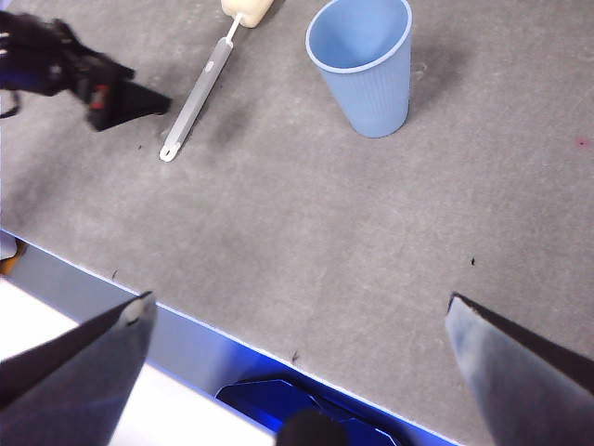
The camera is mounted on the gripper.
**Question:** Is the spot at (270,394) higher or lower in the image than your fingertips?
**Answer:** The spot at (270,394) is lower in the image.

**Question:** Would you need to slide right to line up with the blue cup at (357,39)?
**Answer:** yes

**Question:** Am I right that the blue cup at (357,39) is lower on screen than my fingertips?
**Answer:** No.

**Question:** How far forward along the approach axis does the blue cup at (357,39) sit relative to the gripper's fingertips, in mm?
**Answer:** Along the gripper's pointing direction, the blue cup at (357,39) lies ahead of the fingertips by 288mm.

